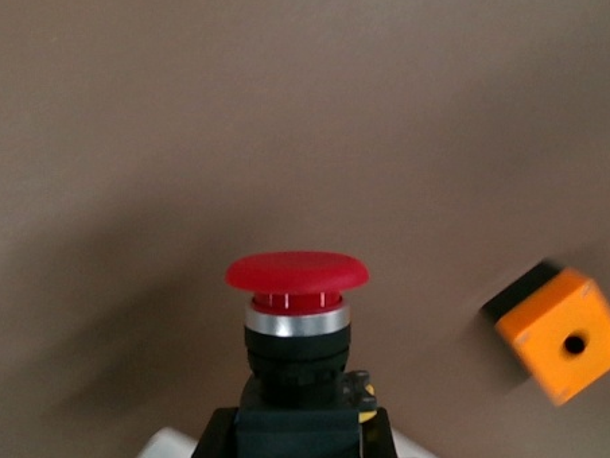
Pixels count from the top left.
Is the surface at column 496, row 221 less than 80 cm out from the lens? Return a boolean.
True
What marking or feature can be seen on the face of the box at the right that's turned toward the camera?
a round dark hole
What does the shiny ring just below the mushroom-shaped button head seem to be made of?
It seems to be made of silver-coloured metal.
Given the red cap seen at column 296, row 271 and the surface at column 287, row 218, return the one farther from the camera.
The surface at column 287, row 218.
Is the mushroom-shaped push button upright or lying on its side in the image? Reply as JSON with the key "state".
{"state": "upright"}
